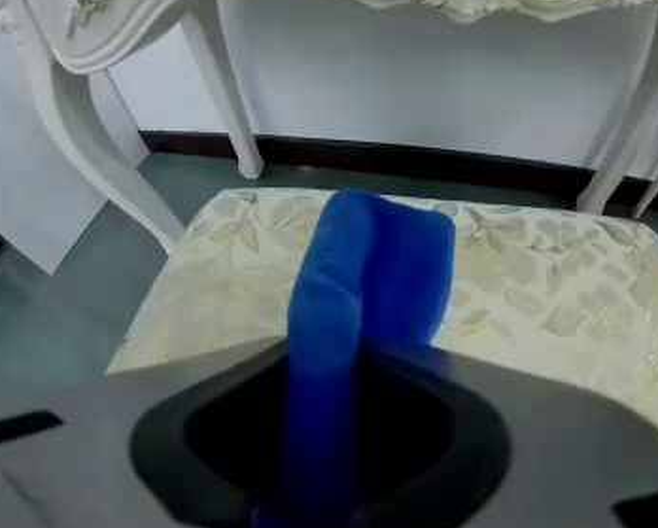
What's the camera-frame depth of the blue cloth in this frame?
Approximately 4.5 in
